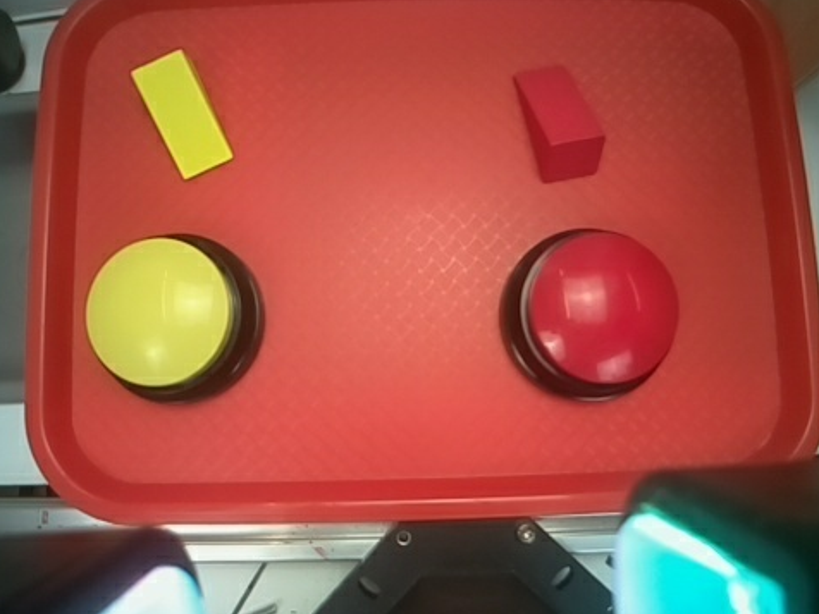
Compared with the spot now at the image centre, does the yellow button located at (162, 313) slip out of the picture earlier or later when the camera turns left?
Answer:
later
Of the two ends of the x-interval covering the small yellow wedge located at (183, 114) and the red button located at (599, 308), which, right or left, is set by the red button located at (599, 308)?
Answer:
right
If the photo were rotated 180 degrees, would the red button located at (599, 308) be to the right or left of the yellow button located at (162, 313)?
Answer:
left
Tapping the small yellow wedge located at (183, 114) on its right side as the camera sees it: will that move the small yellow wedge located at (183, 114) away from the red wedge located at (561, 124)?
Answer:
yes
